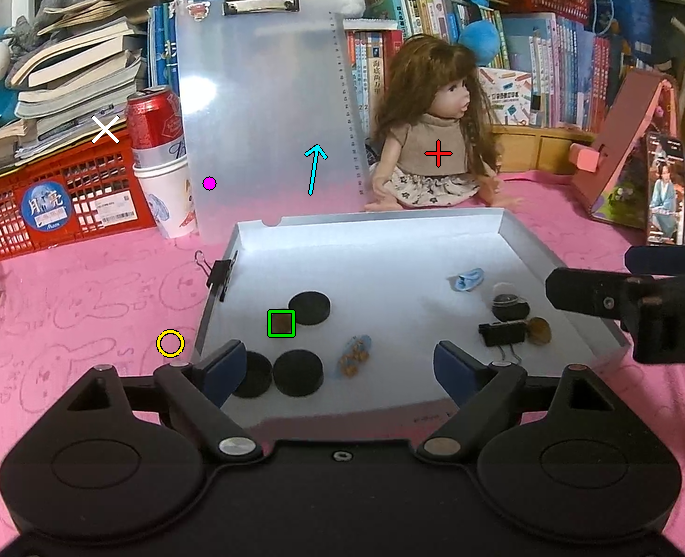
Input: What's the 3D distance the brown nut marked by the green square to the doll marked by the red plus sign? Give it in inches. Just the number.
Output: 12.1
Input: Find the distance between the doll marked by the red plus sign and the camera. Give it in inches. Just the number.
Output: 16.7
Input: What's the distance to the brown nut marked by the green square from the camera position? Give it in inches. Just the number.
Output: 10.2
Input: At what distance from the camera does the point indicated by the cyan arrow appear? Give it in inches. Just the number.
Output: 16.5
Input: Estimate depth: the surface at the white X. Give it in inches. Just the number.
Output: 13.0
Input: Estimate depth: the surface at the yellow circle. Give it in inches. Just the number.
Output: 10.1
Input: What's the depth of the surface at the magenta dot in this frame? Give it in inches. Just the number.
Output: 15.0
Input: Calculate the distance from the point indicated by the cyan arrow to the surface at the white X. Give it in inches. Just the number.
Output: 11.0
